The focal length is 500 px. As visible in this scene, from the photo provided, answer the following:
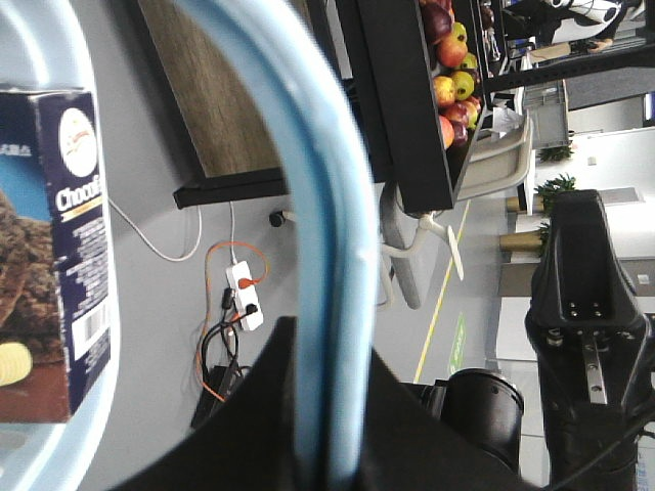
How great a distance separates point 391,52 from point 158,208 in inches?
28.87

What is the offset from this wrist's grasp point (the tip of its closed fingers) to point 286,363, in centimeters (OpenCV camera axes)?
(-0.6, -0.5, -2.9)

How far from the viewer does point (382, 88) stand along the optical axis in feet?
3.224

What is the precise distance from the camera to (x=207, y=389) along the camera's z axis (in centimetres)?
144.2

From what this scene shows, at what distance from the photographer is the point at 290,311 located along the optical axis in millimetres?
1895

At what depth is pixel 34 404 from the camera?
0.586ft

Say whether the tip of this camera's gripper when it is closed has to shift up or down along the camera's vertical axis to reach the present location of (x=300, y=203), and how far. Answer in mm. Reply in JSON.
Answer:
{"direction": "up", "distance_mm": 33}

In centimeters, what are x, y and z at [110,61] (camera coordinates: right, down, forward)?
(-49.7, -39.1, 122.6)

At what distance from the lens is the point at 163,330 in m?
1.326

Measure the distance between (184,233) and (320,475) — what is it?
1.392 m

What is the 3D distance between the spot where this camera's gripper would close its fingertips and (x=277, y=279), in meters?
1.728

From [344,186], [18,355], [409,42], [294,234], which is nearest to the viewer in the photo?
[344,186]

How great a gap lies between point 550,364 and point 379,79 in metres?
0.765

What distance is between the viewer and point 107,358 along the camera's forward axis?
0.703 ft

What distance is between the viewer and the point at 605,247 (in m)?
0.290

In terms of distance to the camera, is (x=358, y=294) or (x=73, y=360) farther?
(x=73, y=360)

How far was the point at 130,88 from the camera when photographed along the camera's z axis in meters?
1.276

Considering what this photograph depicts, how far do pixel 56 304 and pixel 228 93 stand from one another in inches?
42.85

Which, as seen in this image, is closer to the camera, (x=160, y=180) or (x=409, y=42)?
(x=409, y=42)

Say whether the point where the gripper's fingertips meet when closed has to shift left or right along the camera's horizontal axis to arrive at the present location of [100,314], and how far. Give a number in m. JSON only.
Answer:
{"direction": "left", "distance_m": 0.087}

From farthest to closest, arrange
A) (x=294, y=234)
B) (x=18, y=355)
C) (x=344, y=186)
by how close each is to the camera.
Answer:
(x=294, y=234) > (x=18, y=355) > (x=344, y=186)

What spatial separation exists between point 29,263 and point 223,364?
1.428 metres

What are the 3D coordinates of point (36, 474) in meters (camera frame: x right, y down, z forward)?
(-0.108, 0.097, 0.196)

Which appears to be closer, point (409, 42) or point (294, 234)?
point (409, 42)

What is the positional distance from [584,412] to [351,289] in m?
0.287

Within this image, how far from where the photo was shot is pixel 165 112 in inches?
54.03

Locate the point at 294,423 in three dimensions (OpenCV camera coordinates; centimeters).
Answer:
(-0.3, 3.0, 7.5)
